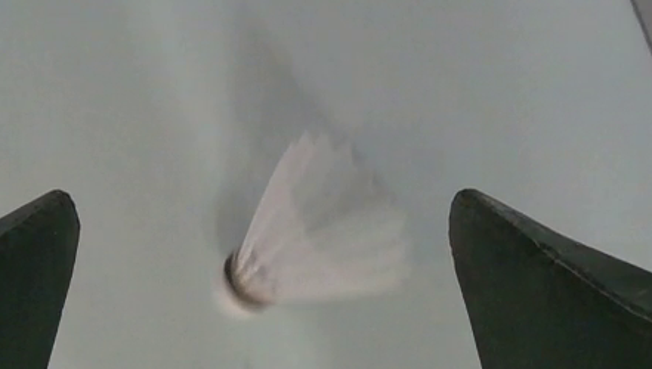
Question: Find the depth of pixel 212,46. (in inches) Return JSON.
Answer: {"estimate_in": 10.6}

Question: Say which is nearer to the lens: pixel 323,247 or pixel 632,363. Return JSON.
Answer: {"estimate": "pixel 632,363"}

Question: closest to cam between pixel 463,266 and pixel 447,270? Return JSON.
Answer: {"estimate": "pixel 463,266"}

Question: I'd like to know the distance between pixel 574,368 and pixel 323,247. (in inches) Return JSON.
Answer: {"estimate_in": 7.2}

